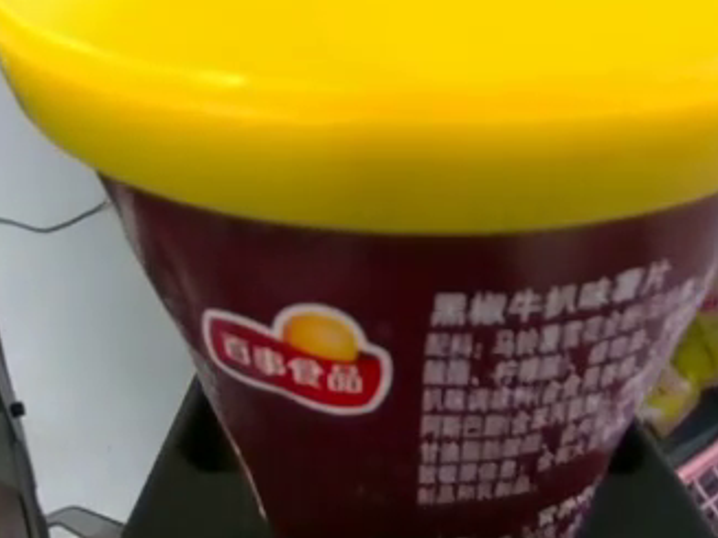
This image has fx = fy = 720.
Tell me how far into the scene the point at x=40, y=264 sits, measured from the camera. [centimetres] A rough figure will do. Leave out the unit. 139
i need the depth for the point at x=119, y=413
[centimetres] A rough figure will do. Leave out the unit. 118
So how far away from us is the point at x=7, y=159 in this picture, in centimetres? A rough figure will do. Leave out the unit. 158
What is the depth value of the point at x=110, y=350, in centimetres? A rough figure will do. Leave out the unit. 125
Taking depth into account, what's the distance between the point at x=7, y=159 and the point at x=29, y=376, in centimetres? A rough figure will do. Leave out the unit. 60
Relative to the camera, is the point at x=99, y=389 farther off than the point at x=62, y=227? No
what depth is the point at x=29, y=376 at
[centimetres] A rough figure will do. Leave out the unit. 124
